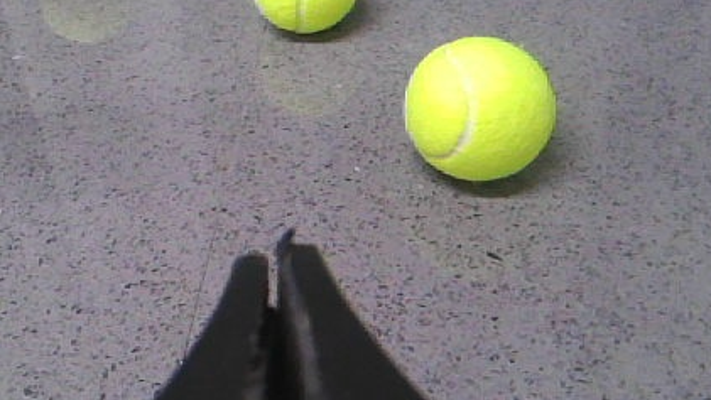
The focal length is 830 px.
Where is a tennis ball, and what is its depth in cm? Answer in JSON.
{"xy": [480, 108], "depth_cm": 35.8}
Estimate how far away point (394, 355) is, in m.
0.317
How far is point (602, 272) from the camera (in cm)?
34.2
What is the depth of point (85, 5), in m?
0.574
